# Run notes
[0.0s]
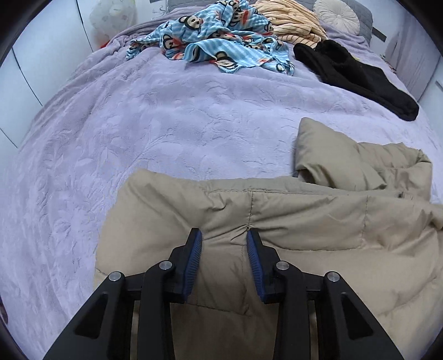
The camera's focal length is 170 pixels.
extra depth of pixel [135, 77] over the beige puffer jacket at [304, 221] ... 7.3 in.
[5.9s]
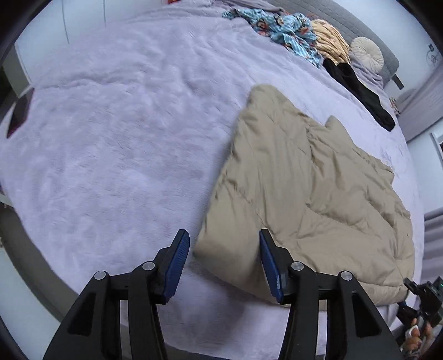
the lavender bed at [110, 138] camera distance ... 7.3 in.
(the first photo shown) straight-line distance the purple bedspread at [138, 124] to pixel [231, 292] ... 9.4 in.
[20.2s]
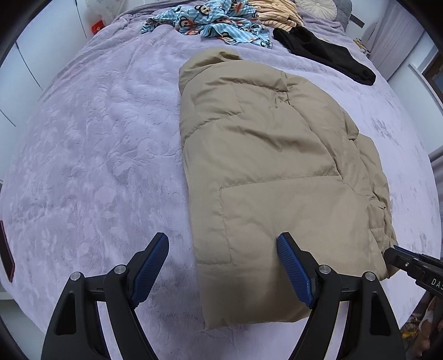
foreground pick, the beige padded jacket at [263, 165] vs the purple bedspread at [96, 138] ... The beige padded jacket.
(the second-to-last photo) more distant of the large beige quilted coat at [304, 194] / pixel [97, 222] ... The large beige quilted coat at [304, 194].
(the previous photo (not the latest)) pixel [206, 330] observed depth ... 5.3 in.
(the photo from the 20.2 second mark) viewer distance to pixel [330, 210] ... 5.0 in.
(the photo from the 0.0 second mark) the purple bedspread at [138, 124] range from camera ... 8.5 in.
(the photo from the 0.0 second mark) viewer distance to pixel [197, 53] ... 9.9 in.
